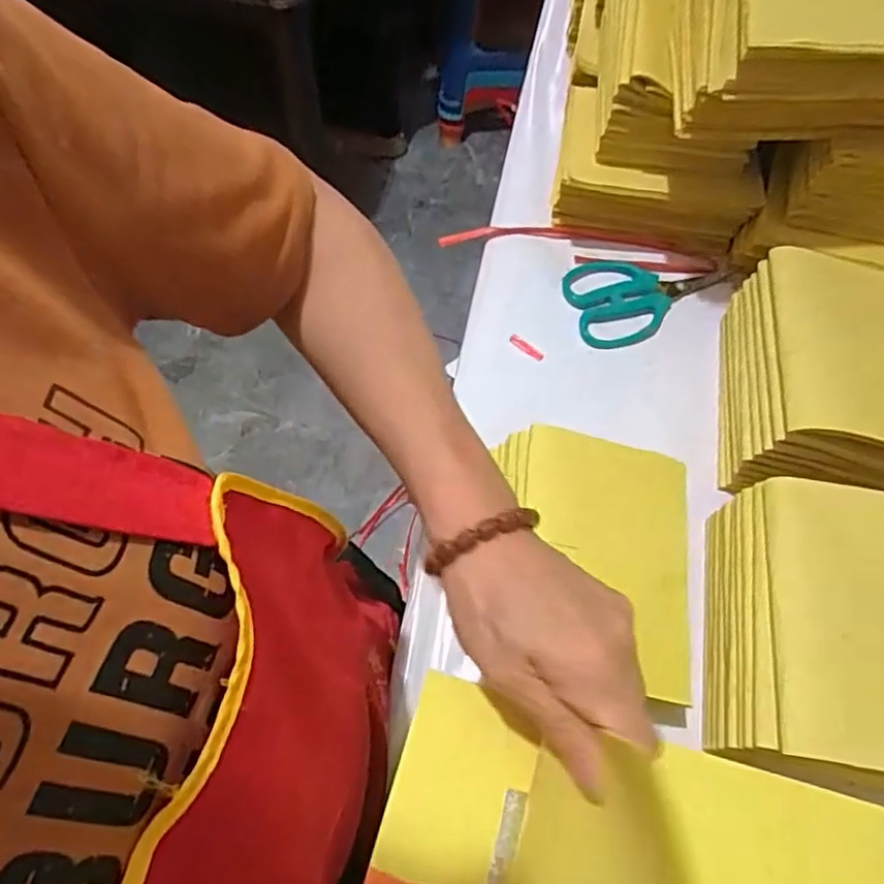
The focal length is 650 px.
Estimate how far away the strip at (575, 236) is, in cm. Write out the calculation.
Edges: (440, 236), (716, 270)
Actual size ~ 25.2 cm
Size in the image = sqrt((716 - 440)**2 + (270 - 236)**2) = 278 px
Distance from the camera = focal length * actual size / size in the image = 650 * 25.2 / 278 = 58.9 cm
